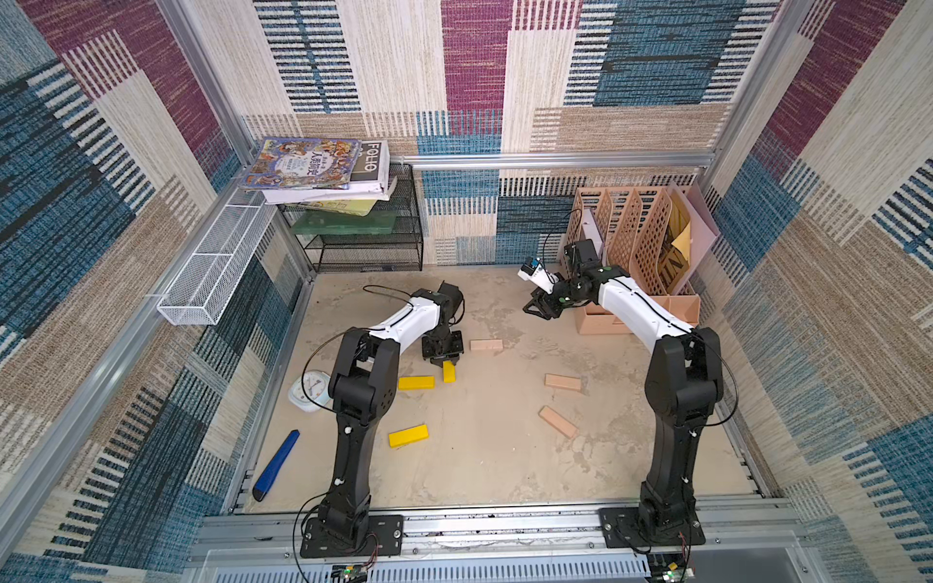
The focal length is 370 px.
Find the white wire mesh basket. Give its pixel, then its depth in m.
(200, 288), 0.725 m
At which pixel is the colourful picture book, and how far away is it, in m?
(285, 163), 0.830 m
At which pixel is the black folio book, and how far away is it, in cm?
(371, 180), 82.0 cm
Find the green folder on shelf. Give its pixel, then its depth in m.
(305, 222), 1.014 m
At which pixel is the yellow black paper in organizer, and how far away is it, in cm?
(674, 259), 100.8 cm
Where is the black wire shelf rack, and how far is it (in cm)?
(333, 236), 116.2 cm
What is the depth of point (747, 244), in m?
0.882
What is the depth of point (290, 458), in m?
0.853
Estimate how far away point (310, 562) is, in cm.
72.6
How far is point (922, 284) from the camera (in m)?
0.540
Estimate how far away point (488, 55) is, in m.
0.779
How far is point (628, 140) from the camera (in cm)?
94.2
